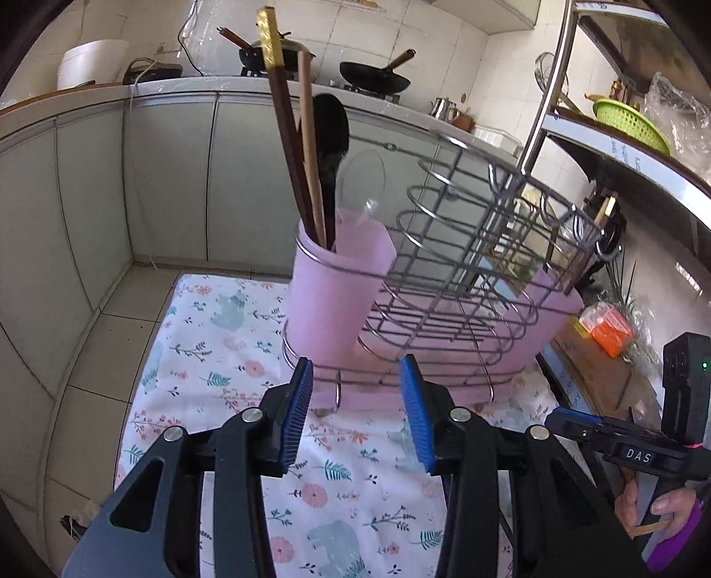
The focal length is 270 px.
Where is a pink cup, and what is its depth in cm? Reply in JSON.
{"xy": [329, 302], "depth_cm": 16.7}
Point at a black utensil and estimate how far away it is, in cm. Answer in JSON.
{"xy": [371, 79], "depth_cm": 83.9}
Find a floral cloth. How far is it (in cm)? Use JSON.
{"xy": [356, 508], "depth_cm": 17.1}
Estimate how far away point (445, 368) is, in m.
0.27
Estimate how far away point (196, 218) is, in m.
0.88
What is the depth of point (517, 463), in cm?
6.0
